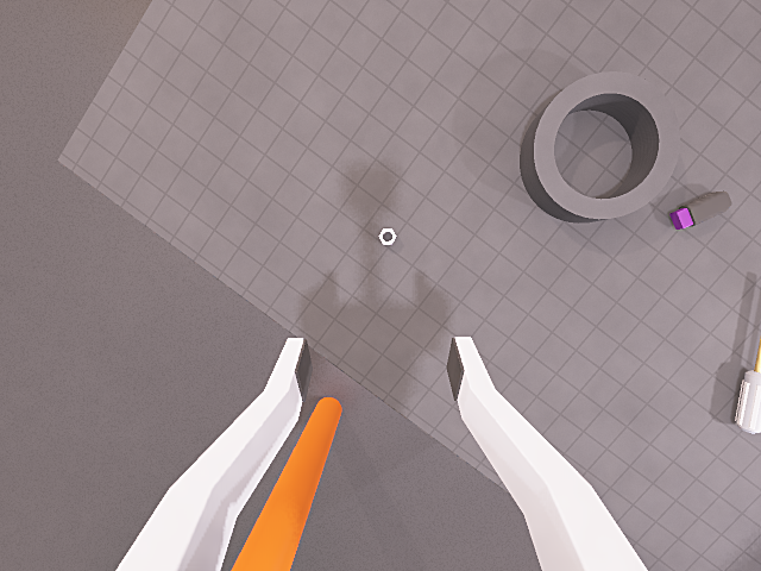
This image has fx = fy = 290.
- side offset from the fingertips to the roll of tape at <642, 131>: right: 8.1 in
- the screwdriver lateral displacement from the gripper axis: right: 12.2 in
- fingertips nearer the plug or the nut: the nut
- lateral correction for the surface at <548, 372>: right
- axial distance tip to the roll of tape: 6.2 in
- the surface at <686, 257>/the surface at <206, 250> closer to jaws: the surface at <206, 250>
